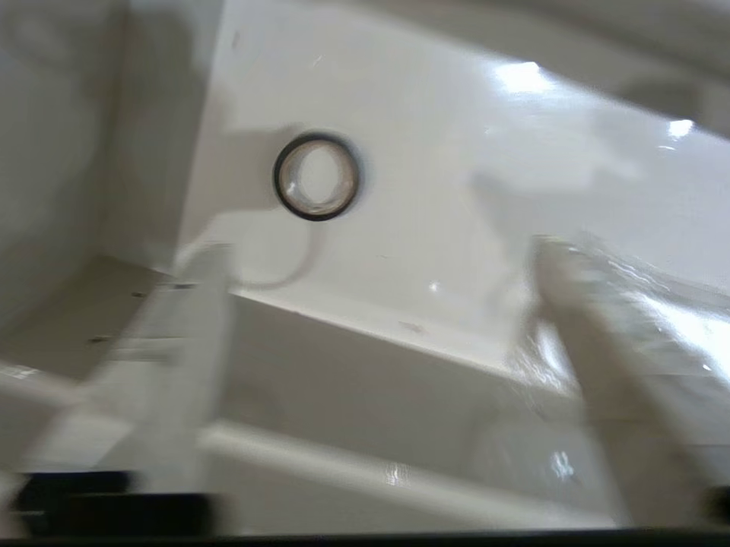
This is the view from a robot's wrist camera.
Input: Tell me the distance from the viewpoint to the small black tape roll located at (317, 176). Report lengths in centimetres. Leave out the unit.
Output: 40.2
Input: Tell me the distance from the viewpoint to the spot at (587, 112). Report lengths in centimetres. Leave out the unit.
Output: 38.9
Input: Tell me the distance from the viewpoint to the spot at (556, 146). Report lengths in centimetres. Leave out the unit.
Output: 39.8
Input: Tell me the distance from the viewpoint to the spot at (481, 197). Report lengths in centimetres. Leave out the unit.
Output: 41.1
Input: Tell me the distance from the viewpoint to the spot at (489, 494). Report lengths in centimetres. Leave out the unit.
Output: 32.2
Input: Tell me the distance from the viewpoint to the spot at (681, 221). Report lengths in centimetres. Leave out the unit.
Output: 42.1
